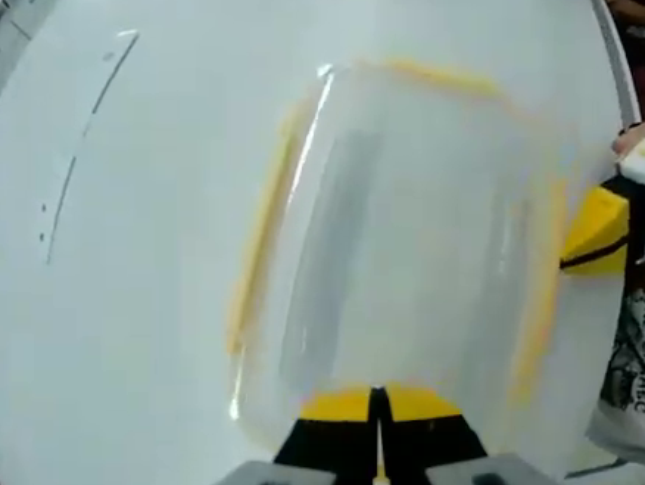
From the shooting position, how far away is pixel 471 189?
7.53 inches

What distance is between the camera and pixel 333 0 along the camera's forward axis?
0.231 metres

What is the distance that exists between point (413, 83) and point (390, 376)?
21.1 cm

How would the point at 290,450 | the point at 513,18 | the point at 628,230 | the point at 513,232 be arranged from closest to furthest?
the point at 290,450 < the point at 628,230 < the point at 513,232 < the point at 513,18

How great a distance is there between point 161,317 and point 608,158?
1.293ft

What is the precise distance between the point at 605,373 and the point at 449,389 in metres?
0.147

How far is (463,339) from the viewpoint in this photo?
180 mm

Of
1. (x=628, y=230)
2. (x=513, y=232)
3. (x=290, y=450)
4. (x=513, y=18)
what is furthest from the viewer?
(x=513, y=18)

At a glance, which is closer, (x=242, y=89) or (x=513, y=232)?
(x=513, y=232)

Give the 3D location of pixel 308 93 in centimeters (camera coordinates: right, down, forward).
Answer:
(-1.4, -11.2, 21.7)

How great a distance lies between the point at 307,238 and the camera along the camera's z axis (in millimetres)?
202

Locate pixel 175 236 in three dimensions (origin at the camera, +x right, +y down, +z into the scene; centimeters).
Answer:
(-11.1, -0.4, 21.6)

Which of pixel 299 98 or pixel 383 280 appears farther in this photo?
pixel 299 98

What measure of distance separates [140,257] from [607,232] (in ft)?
1.012

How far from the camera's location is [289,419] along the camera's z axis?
0.188m

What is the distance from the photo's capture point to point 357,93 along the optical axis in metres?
0.212

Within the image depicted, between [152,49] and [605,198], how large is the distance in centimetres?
40.8

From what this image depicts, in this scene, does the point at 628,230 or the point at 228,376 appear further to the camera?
the point at 228,376

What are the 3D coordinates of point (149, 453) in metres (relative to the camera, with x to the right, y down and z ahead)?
(-0.166, 0.184, 0.199)

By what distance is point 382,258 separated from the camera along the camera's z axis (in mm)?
194

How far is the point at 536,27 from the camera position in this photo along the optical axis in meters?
0.202

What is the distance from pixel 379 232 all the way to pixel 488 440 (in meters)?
0.171

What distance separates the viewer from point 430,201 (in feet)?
0.637
